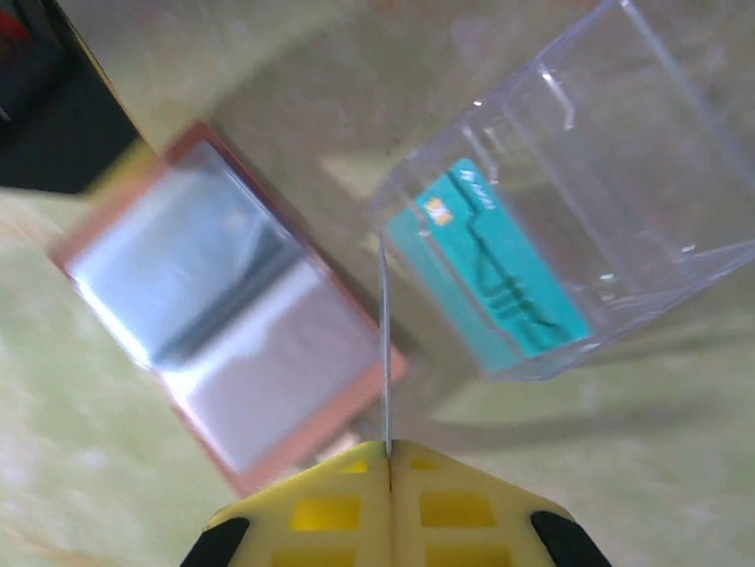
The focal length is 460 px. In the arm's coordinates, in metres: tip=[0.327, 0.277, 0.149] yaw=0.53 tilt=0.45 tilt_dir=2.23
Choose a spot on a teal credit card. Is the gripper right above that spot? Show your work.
Teal credit card: at (488, 278)
Where the gripper would land: (404, 361)
Error right in the image ≈ 0.037 m
Error up in the image ≈ 0.039 m
Image right, in the arm's axes = (cos(yaw), sin(yaw)) = (cos(0.53), sin(0.53)) = (0.863, 0.506)
Image up, in the arm's axes = (-sin(yaw), cos(yaw)) = (-0.506, 0.863)
Move = error right × image right + error up × image up = 0.037 × (0.863, 0.506) + 0.039 × (-0.506, 0.863) = (0.012, 0.052) m
Target = tip + move = (0.327, 0.277) + (0.012, 0.052) = (0.339, 0.329) m
Distance to move = √(0.012² + 0.052²) = 0.053 m
Lined up (within 0.02 m)? 0.053 ≥ 0.02, so no
